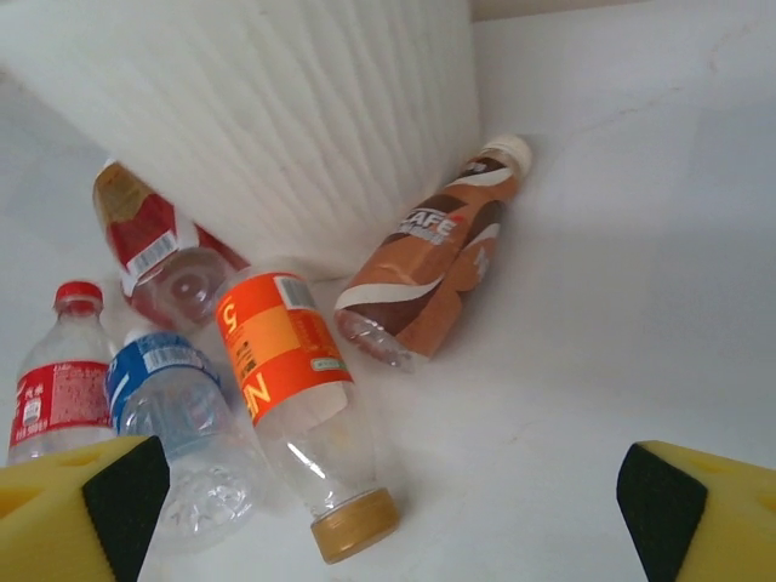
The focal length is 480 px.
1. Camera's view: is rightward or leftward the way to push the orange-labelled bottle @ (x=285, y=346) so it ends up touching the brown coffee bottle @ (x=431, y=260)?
rightward
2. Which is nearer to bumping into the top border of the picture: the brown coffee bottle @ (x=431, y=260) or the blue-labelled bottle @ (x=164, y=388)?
the brown coffee bottle
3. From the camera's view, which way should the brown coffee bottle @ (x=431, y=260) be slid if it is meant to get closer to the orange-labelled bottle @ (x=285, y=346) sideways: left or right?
left
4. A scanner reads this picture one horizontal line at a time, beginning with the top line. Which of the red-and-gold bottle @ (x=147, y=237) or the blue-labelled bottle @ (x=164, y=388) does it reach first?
the red-and-gold bottle
